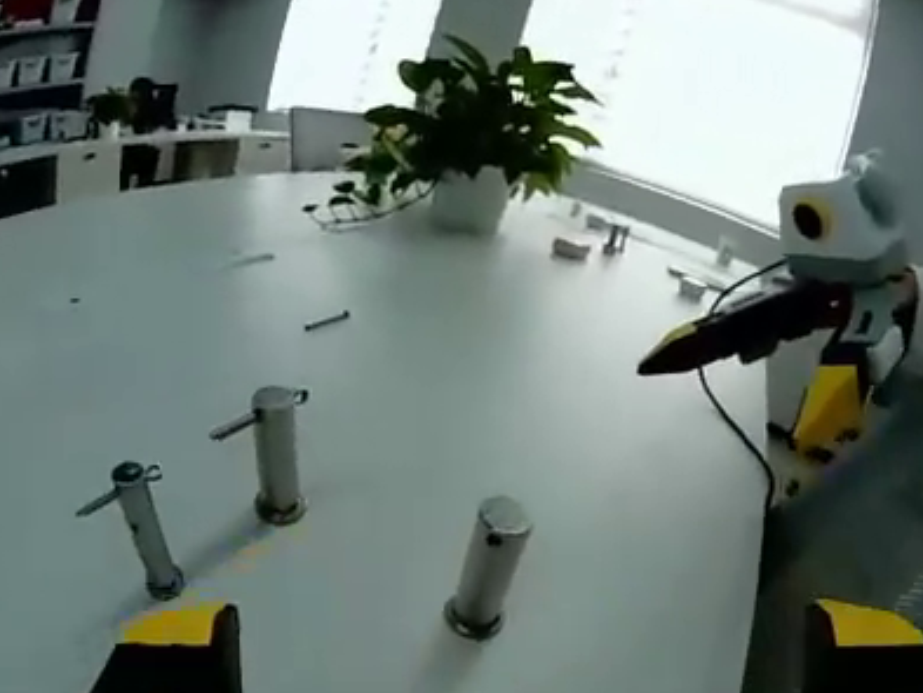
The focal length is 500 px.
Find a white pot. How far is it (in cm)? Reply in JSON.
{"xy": [468, 203], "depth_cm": 81.8}
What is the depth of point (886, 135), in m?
1.540
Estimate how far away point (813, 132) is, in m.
1.750
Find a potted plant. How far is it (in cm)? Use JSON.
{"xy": [484, 132], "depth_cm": 73.9}
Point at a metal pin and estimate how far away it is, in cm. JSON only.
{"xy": [130, 478], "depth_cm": 13.1}
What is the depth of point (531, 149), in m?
0.769
